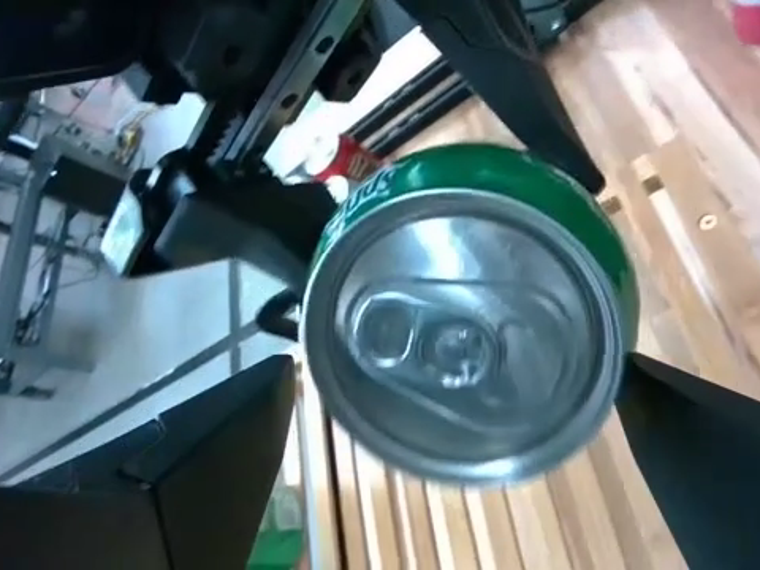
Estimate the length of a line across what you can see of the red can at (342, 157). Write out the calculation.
True span: about 5.0 cm
Opposite edges: (341, 177), (345, 134)
Span in pixels = sqrt((345 - 341)^2 + (177 - 134)^2) = 43 px
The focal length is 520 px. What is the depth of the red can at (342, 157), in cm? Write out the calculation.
Distance from the camera = focal length * true span / span in pixels = 520 * 5.0 / 43 = 60.5 cm
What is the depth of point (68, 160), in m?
2.93
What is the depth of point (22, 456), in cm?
332.5
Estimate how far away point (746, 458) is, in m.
0.07
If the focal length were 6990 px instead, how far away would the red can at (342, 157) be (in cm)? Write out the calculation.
Distance from the camera = focal length * true span / span in pixels = 6990 * 5.0 / 43 = 812.8 cm
